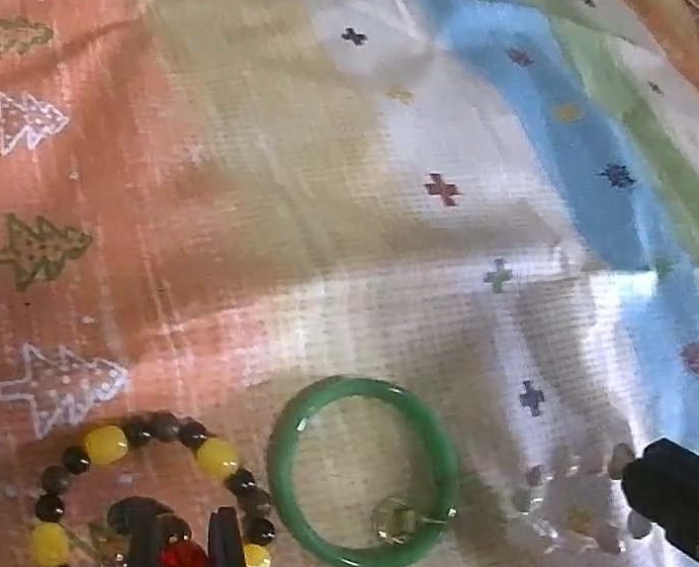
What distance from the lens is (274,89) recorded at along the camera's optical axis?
30.3 cm

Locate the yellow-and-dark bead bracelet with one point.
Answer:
(138, 487)

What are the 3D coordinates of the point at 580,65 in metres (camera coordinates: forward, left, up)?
(0.451, -0.190, 0.174)

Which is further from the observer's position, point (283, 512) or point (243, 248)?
point (243, 248)

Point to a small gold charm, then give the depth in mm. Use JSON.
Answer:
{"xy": [392, 517], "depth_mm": 219}

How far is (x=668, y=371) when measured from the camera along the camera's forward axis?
12.28 inches

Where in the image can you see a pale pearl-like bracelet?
(573,507)

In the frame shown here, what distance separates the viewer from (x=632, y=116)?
0.448 m

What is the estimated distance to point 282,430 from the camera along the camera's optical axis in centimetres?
21.9

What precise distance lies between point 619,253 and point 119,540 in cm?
29.7

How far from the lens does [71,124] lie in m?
0.252

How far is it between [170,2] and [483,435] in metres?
0.277

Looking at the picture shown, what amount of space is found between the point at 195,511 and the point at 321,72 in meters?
0.232

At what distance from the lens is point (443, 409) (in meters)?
0.247

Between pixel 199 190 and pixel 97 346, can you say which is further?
pixel 199 190

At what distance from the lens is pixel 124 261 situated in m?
0.228

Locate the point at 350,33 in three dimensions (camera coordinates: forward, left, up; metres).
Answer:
(0.352, -0.008, 0.148)

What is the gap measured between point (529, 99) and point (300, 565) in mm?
320

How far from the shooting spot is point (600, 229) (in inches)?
13.41

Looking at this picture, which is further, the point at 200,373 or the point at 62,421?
the point at 200,373
